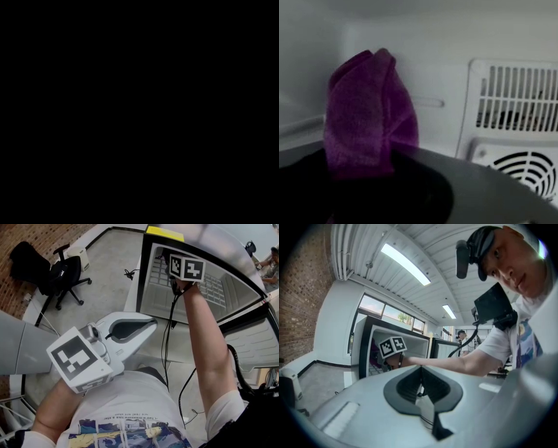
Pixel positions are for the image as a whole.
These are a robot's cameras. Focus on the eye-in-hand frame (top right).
the spot at pixel [286, 107] camera range = 3.3 inches
camera-to-purple cloth near [369, 106] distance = 3.5 inches
the purple cloth near [369, 106] to the spot at pixel [446, 125] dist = 2.4 inches
